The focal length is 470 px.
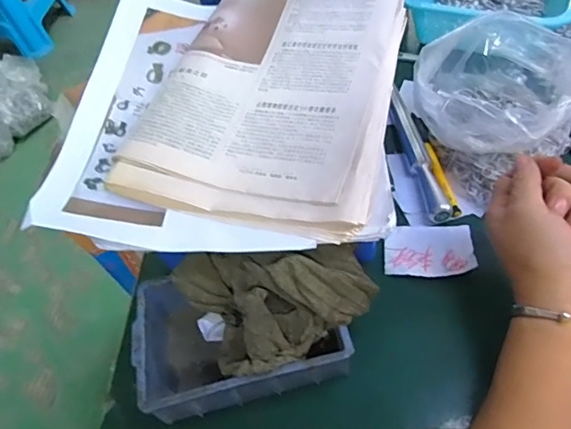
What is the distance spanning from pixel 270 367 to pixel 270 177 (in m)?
0.135

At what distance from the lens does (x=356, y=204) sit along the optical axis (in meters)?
0.331

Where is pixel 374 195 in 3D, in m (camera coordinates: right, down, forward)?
(0.065, -0.015, 0.339)

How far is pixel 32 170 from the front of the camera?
1.573 meters

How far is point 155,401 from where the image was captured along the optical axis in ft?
1.064

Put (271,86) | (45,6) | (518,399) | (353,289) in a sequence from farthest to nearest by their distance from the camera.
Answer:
1. (45,6)
2. (271,86)
3. (353,289)
4. (518,399)

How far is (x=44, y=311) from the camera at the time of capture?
131.1cm

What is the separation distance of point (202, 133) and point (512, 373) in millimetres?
283

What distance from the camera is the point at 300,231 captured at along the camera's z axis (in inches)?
13.24

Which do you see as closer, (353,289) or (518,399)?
(518,399)

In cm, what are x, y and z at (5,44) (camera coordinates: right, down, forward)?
(-117.3, -71.7, 198.0)

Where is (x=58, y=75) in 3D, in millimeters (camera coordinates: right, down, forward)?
(-968, -600, 2013)

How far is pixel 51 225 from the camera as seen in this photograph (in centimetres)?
33.5

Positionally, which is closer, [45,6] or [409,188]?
[409,188]

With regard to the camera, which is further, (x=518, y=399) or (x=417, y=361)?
(x=417, y=361)

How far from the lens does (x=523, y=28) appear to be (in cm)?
42.5

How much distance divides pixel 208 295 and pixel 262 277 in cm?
4.9

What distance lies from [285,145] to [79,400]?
109.4 cm

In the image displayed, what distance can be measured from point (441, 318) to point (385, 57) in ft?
0.730

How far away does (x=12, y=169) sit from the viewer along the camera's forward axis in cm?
161.8

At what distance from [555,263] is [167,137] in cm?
29.5

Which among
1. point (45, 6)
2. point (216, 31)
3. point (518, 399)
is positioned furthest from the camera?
point (45, 6)

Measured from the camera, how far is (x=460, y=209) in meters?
0.436
